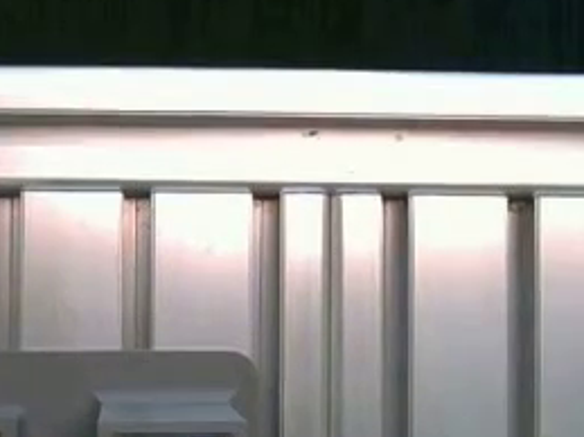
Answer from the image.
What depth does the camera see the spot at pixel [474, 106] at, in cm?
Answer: 29.0
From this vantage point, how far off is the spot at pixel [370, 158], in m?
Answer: 0.284
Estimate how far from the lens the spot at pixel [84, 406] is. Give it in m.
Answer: 0.253
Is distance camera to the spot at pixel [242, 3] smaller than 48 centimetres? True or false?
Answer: false
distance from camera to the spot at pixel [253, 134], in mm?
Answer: 278
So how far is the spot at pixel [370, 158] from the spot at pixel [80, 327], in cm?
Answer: 10.3
